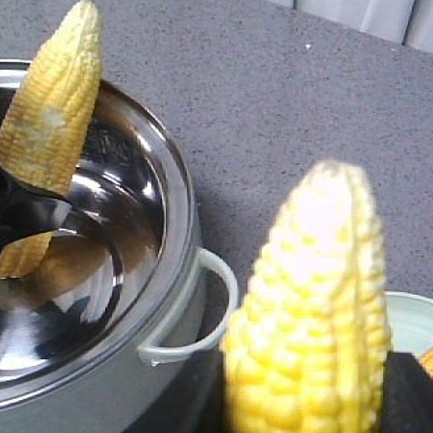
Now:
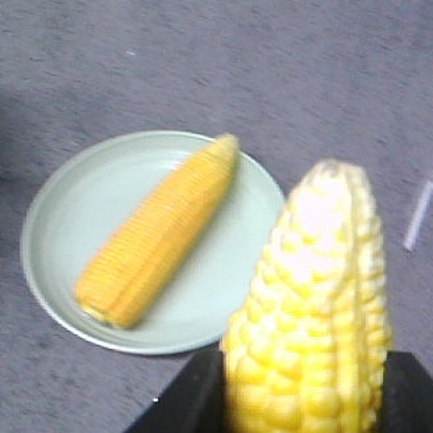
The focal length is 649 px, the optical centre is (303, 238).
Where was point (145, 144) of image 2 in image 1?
[392, 303]
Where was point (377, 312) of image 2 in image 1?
moved
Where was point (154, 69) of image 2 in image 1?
[402, 207]
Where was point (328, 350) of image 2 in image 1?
moved
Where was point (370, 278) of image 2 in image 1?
moved
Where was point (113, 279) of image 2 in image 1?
out of view
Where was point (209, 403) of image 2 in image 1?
on the gripper
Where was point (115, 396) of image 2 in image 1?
out of view
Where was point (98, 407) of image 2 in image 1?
out of view
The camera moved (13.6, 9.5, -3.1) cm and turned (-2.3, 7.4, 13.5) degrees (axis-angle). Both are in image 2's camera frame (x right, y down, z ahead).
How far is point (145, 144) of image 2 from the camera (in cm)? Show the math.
In image 1: (392, 303)
Lens distortion: small
Without the rotation = (392, 303) rotated by (2.3, -7.4, -13.5) degrees = (318, 264)
Parallax in x = 318 − 145 = 173 px
Pixels from centre = 318 − 303 = 15 px
Depth = (focal length × move right − pixels from centre × move ahead) ÷ parallax = (649 × 13.6 − 15 × (-3.1)) ÷ 173 = (8826.4 − (-46.5)) ÷ 173 = 8872.9 ÷ 173 = 51.3 cm
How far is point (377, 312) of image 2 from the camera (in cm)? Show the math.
In image 1: it moved, so can't triangulate
Estimated depth ≈ 10.1 cm
